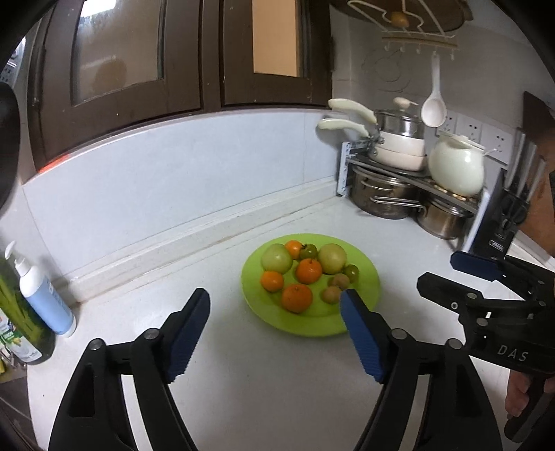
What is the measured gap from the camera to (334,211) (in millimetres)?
543

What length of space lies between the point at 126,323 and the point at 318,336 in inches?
11.33

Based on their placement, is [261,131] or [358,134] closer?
[261,131]

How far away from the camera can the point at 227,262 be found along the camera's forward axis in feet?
1.265

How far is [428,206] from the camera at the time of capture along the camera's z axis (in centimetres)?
43.7

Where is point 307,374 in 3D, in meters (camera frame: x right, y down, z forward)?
(0.037, 0.163, 0.211)

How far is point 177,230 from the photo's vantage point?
1.232 ft

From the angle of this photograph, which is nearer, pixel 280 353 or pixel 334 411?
pixel 334 411

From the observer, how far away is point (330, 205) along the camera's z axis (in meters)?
0.569

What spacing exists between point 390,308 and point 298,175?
37.1 centimetres

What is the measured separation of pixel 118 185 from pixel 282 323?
1.073 feet

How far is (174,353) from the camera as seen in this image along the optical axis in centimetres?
6.7

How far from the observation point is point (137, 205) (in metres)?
0.307

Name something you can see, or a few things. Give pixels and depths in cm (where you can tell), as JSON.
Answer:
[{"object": "blue-white pump bottle", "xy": [45, 298]}, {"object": "lime green plate", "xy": [364, 277], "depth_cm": 32.2}, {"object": "metal rack", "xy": [409, 173], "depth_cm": 42.8}, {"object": "white ladle", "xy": [433, 107], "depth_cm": 35.4}]

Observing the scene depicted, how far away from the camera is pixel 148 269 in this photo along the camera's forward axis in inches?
13.87

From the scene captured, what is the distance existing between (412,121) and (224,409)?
652 mm

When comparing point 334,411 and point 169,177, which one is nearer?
point 334,411

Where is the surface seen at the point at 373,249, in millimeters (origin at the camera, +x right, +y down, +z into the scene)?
(202, 29, 405)
